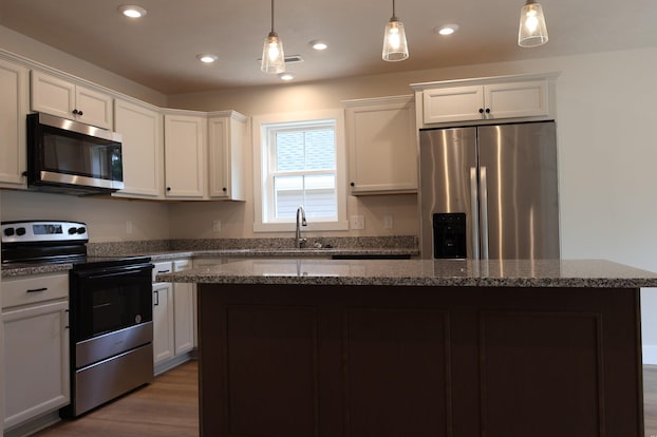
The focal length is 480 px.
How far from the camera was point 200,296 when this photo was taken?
2082mm

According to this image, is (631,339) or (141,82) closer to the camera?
(631,339)

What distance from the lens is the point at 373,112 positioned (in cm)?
411

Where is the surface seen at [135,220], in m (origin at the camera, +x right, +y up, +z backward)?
(-1.77, -0.01, -4.39)

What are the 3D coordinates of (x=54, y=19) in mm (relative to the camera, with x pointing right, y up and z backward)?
(-1798, 1306, -3136)

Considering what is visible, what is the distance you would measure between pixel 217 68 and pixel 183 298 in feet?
6.55

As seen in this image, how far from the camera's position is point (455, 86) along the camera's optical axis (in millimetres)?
3714

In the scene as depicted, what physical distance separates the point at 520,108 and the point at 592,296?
7.19 ft

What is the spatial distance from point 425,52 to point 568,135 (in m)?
1.41

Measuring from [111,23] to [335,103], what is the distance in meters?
2.02

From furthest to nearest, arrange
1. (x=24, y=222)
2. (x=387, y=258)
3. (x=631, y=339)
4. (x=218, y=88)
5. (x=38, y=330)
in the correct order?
(x=218, y=88) → (x=387, y=258) → (x=24, y=222) → (x=38, y=330) → (x=631, y=339)

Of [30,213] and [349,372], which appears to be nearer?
[349,372]

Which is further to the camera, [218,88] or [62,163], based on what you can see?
[218,88]

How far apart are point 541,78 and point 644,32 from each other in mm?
852

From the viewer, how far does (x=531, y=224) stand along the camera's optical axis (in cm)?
348

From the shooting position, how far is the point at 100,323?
308 centimetres

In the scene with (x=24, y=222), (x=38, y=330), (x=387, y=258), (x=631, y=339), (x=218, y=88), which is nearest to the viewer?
(x=631, y=339)

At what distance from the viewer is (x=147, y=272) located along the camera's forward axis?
11.6ft

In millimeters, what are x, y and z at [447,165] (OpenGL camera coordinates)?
(900, 404, -3618)

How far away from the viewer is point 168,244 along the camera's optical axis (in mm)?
4875

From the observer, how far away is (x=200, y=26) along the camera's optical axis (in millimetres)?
3313

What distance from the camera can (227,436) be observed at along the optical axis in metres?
2.07

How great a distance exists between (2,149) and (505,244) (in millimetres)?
3328
